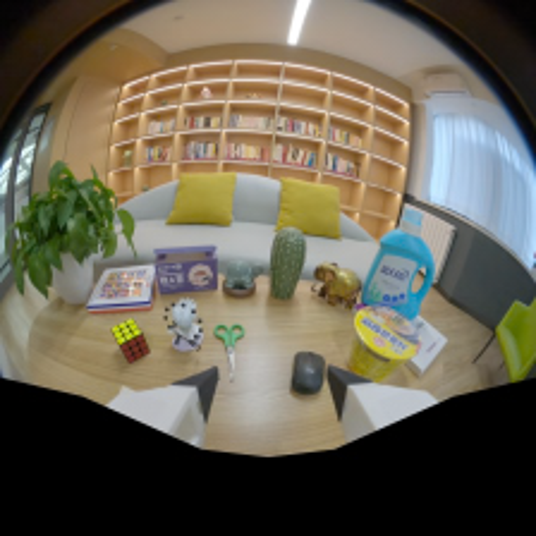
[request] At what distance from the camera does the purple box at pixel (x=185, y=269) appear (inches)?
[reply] 20.0 inches or so.
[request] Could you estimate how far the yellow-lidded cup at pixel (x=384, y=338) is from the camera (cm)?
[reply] Approximately 31.6 centimetres.
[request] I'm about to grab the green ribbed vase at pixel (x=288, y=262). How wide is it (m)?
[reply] I'd estimate 0.076 metres.
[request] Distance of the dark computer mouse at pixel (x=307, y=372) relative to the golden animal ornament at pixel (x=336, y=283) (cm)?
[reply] Just about 27.4 centimetres.
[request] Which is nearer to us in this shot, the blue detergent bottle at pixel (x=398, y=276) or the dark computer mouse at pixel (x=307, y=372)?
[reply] That's the dark computer mouse.
